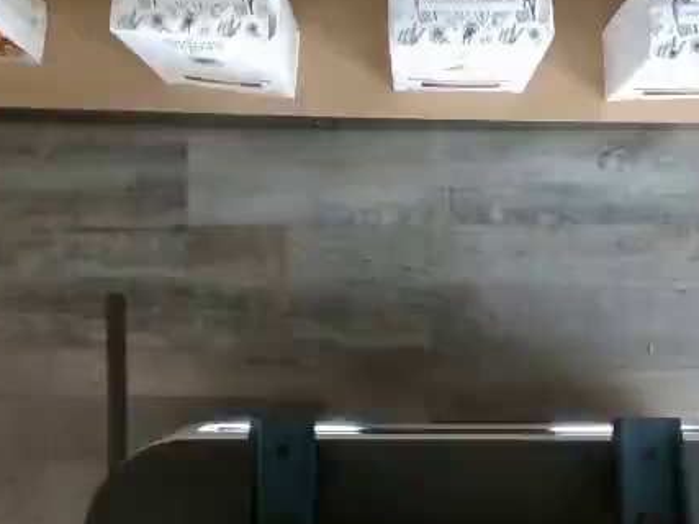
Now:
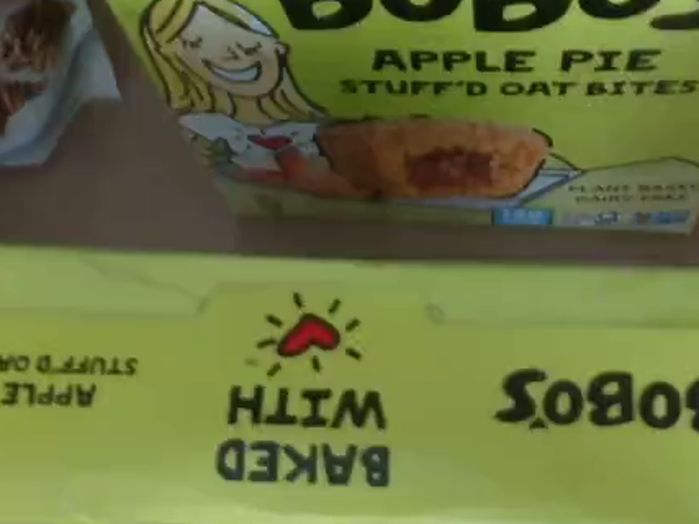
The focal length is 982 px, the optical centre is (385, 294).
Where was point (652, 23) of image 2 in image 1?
out of view
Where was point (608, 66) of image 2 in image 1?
out of view
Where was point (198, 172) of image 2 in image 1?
out of view
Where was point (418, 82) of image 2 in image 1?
out of view
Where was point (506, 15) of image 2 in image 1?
out of view
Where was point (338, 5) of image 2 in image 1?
out of view
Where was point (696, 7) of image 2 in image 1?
out of view
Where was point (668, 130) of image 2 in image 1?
out of view
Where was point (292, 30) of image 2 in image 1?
out of view
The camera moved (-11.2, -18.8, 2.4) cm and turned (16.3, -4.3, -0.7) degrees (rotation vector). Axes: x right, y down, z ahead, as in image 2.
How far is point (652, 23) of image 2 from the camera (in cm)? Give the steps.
Match in image 1: out of view, so can't triangulate
Estimated depth: about 21.3 cm
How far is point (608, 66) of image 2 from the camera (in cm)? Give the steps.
Match in image 1: out of view, so can't triangulate
Estimated depth: about 22.9 cm
